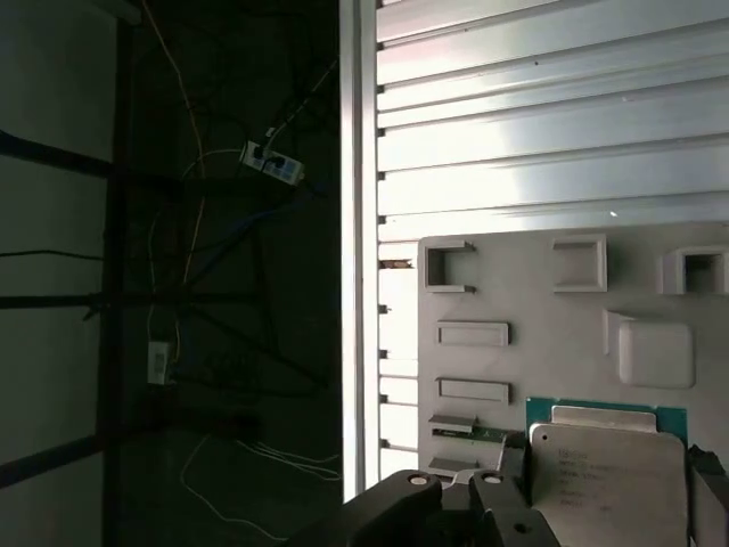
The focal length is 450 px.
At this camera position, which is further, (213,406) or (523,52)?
(213,406)

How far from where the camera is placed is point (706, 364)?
28.8 cm

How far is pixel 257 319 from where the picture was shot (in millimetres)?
1301

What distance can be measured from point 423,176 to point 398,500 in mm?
294

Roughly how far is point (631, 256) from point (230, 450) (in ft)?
4.218

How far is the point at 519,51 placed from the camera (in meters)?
0.336

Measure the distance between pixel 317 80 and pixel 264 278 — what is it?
0.575m

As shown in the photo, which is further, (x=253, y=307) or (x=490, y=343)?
(x=253, y=307)

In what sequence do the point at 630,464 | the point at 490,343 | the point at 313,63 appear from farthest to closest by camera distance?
the point at 313,63
the point at 490,343
the point at 630,464

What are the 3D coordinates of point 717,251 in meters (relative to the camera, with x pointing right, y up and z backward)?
(0.208, 0.018, -0.262)

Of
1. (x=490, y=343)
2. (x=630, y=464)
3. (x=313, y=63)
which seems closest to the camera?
(x=630, y=464)

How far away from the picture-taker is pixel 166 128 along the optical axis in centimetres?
142.7

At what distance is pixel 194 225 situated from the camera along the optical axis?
1385 millimetres

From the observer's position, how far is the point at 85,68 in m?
1.470

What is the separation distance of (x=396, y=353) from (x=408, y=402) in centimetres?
4.0

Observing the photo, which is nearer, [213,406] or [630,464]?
[630,464]

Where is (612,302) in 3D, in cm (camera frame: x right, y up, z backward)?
(17.1, -1.4, -30.6)

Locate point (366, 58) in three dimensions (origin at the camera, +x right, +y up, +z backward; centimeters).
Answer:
(0.3, 18.6, -37.3)

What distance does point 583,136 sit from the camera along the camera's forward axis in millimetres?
322

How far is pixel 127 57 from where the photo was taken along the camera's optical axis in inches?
58.87

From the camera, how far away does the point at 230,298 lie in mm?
1330

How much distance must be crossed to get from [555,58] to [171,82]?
141.4 centimetres

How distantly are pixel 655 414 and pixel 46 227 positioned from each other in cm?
160.4
